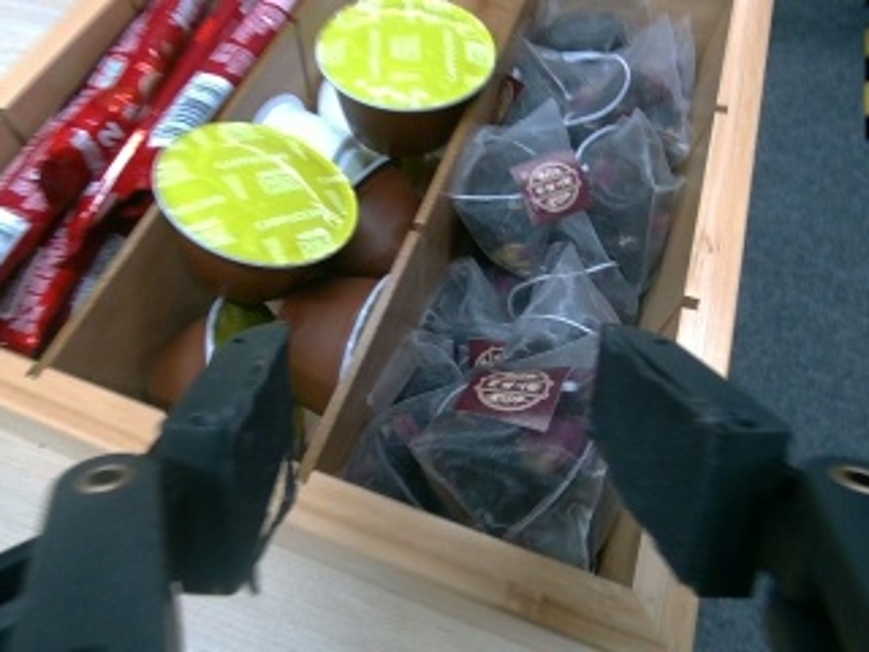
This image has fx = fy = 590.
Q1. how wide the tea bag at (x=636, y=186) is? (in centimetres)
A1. 2.8 centimetres, roughly.

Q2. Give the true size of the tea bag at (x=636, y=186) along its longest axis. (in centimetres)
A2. About 4.1 centimetres.

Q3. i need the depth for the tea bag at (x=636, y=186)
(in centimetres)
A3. 17.1 centimetres.

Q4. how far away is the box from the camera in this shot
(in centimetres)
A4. 13.4 centimetres.

